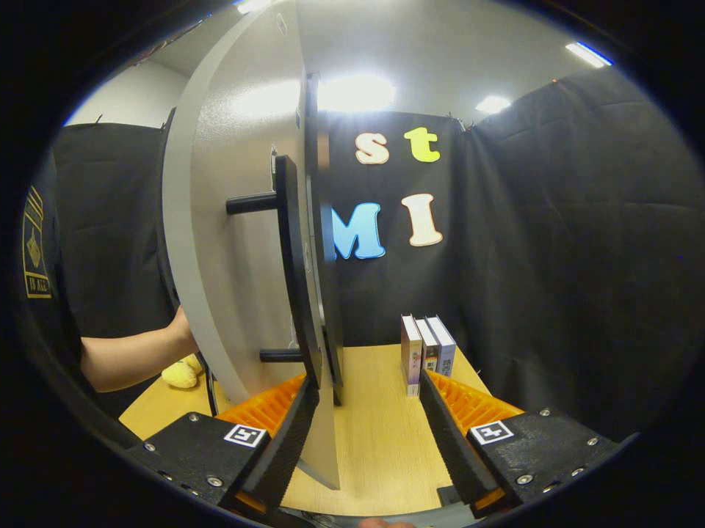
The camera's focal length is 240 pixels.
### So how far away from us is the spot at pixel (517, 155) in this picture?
0.742 m

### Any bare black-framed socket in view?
no

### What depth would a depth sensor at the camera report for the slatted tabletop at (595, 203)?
not found

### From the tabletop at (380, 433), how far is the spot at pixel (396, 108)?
1.748 m

